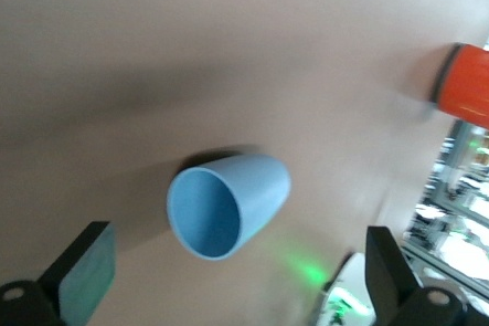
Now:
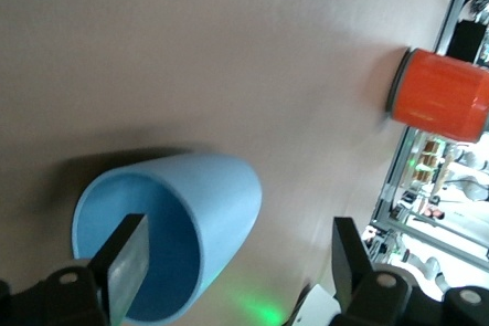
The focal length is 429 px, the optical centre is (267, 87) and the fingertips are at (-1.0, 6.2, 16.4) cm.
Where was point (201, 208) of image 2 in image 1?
[241, 193]
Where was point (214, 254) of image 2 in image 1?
[250, 222]
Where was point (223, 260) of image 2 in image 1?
[257, 226]
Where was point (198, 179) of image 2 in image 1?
[243, 175]
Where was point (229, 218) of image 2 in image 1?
[262, 200]
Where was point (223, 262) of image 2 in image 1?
[257, 227]
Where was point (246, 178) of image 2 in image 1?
[277, 173]
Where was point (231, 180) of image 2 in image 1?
[264, 174]
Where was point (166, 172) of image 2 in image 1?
[223, 170]
